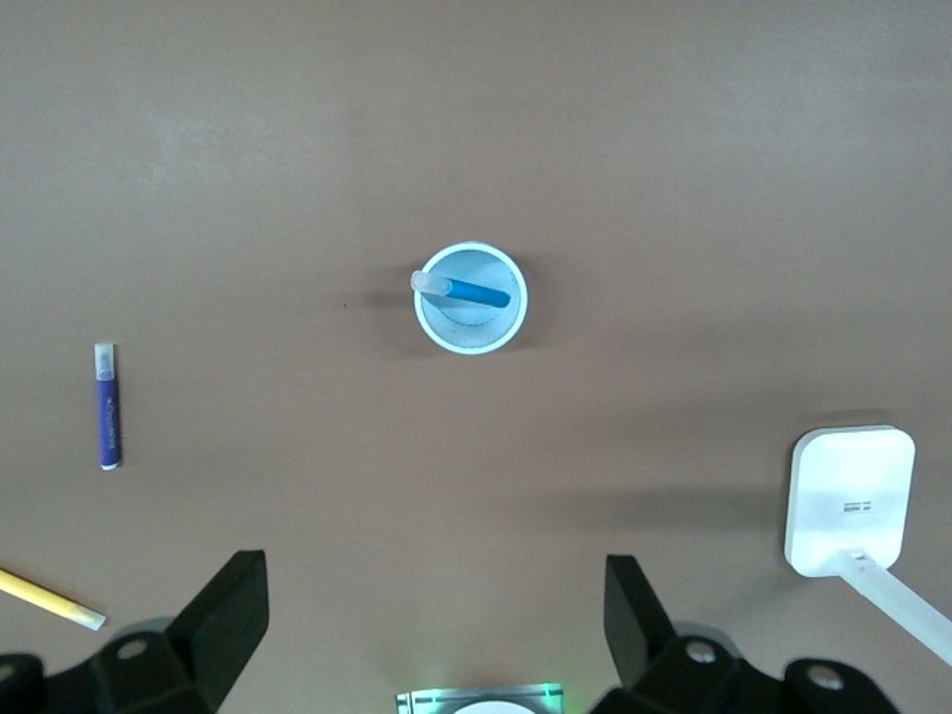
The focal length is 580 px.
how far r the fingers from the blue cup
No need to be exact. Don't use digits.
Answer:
fifteen inches
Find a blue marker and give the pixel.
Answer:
[478, 290]
